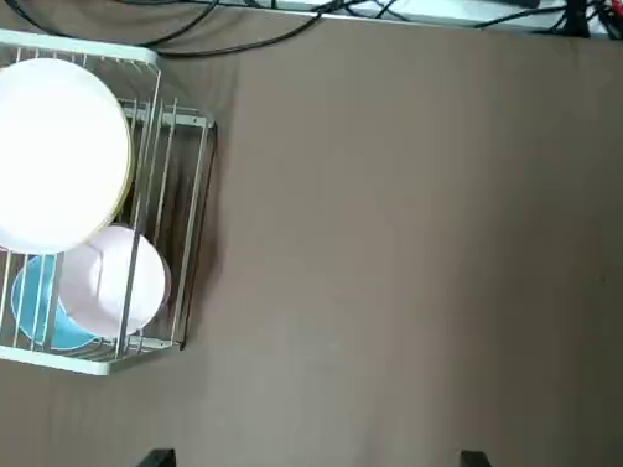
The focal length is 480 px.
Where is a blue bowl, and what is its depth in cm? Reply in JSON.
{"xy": [67, 336], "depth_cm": 56.0}
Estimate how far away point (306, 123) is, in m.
0.62
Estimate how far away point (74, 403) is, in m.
0.64
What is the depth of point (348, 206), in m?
0.62
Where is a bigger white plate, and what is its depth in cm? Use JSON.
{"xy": [42, 150], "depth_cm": 46.1}
